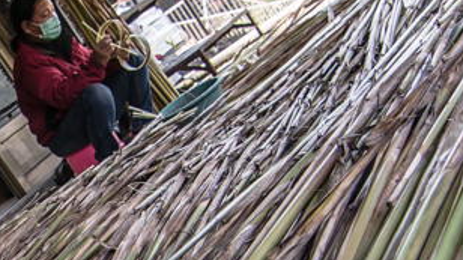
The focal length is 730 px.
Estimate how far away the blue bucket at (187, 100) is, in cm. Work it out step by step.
Edges: (162, 118), (221, 79)
Actual span ≈ 23.8 cm
Apparent span = √((221 - 162)² + (118 - 79)²) = 71 px
Distance from the camera = focal length · actual span / apparent span = 730 · 23.8 / 71 = 244.7 cm
